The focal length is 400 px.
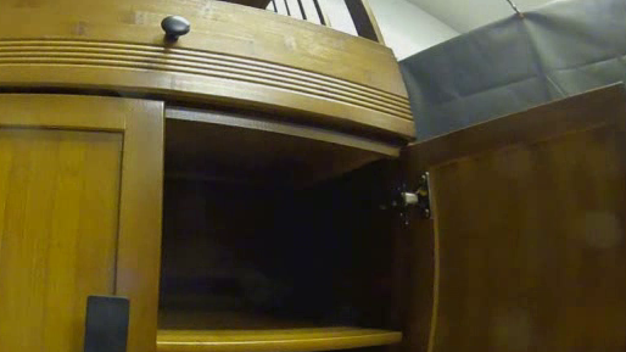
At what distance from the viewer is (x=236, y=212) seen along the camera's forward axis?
72.9 cm

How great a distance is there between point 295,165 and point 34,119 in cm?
33.7

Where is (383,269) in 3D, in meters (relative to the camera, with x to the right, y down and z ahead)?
(0.090, 0.119, 0.458)

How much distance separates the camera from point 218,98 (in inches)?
13.49

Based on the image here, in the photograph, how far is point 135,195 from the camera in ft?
0.909

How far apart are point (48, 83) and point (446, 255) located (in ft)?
1.358

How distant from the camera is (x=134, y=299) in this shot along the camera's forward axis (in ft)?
0.834

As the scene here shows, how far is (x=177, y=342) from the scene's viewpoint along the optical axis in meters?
0.271

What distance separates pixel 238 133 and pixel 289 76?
0.286 ft

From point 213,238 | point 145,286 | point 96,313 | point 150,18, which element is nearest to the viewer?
point 96,313

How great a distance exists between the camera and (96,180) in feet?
0.874

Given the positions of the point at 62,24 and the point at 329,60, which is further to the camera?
the point at 329,60

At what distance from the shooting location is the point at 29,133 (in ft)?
0.810

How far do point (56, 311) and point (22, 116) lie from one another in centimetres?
18.3

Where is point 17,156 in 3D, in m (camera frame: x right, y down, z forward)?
(-0.221, -0.026, 0.237)

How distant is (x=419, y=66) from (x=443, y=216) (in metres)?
1.217

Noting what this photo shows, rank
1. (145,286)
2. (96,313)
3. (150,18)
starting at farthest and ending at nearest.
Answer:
1. (150,18)
2. (145,286)
3. (96,313)

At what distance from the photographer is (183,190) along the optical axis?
0.687m

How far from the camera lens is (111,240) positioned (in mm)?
259

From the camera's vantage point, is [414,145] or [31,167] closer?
[31,167]

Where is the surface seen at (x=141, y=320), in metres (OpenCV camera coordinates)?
(-0.123, 0.124, 0.252)

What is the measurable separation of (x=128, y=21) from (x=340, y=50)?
0.236m

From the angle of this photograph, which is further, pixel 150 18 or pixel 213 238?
pixel 213 238
